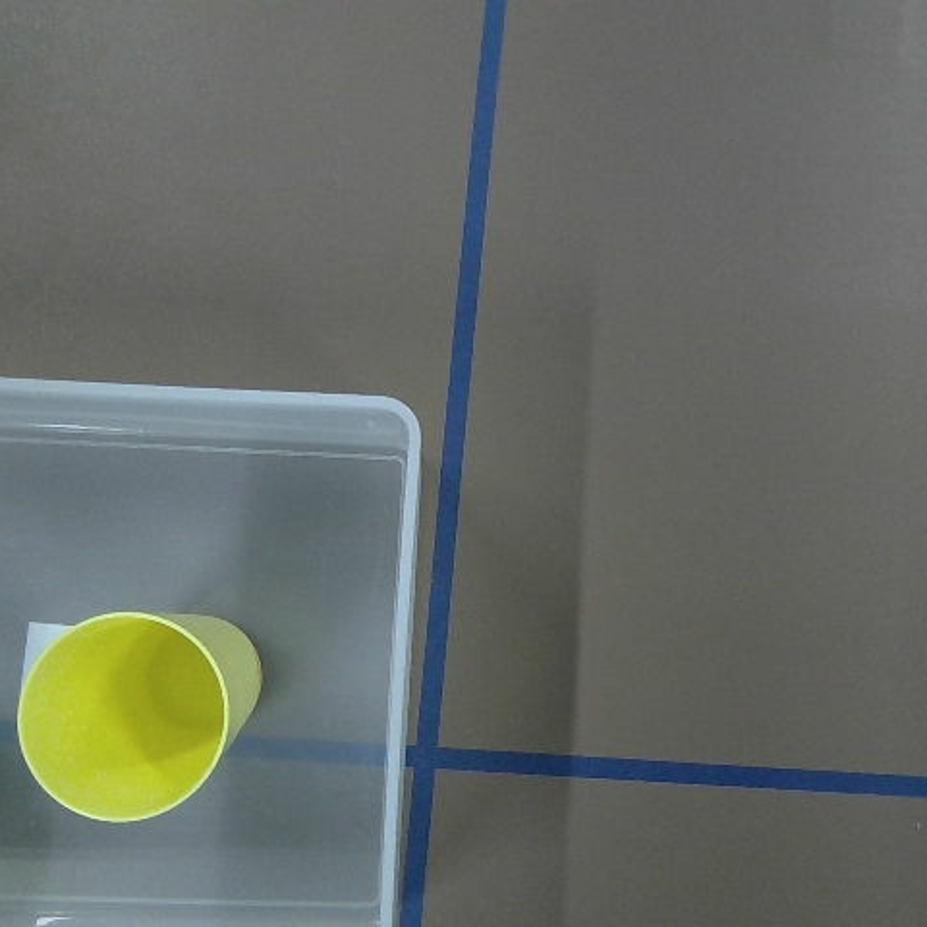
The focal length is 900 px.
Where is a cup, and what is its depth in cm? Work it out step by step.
Location: (128, 713)
Edges: (140, 613), (140, 819)
Apparent size = 819 − 613 = 206 px
True size ≈ 8.6 cm
Distance from the camera = focal length × true size ÷ apparent size = 900 × 8.6 ÷ 206 = 37.6 cm
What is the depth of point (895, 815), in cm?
43.6
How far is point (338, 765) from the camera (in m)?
0.419
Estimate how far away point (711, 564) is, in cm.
43.8
